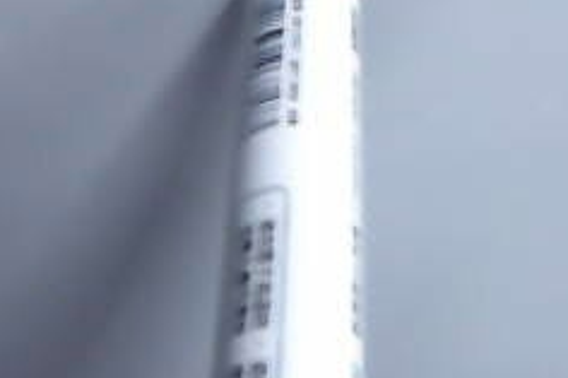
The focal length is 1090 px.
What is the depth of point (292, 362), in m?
0.103
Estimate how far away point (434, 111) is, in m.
0.173
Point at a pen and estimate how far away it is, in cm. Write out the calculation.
Location: (290, 287)
Edges: (223, 318), (361, 333)
Span in pixels = √((361 - 223)² + (333 - 318)²) = 139 px
True span ≈ 1.4 cm
Depth = focal length × true span / span in pixels = 1090 × 1.4 / 139 = 11.0 cm
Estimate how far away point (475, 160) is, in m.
0.177
